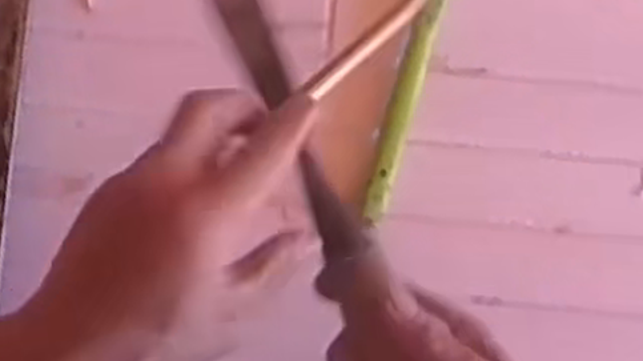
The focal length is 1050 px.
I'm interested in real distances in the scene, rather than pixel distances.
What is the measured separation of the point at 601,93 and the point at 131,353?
44.4cm

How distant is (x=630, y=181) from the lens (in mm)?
737

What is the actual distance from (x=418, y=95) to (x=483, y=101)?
1.87 inches

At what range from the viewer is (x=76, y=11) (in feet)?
2.460

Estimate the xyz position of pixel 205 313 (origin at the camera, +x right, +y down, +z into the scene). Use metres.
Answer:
(-0.048, 0.055, 0.435)

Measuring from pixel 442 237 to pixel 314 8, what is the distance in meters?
0.186

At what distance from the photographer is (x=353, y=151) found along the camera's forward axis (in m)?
0.730

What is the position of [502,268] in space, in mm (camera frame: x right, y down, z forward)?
(127, 62, 738)

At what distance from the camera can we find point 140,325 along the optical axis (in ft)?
1.411

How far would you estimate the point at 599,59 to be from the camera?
2.473ft

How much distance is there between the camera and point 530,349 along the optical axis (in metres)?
0.737

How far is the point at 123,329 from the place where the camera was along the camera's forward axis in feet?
1.413

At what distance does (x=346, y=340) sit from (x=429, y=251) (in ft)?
0.724

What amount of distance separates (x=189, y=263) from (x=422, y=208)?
325mm

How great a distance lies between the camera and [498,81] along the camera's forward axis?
0.744 metres

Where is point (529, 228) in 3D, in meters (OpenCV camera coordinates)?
(0.146, 0.034, 0.740)

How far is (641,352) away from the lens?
733 mm

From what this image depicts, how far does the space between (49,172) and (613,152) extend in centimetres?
39.4
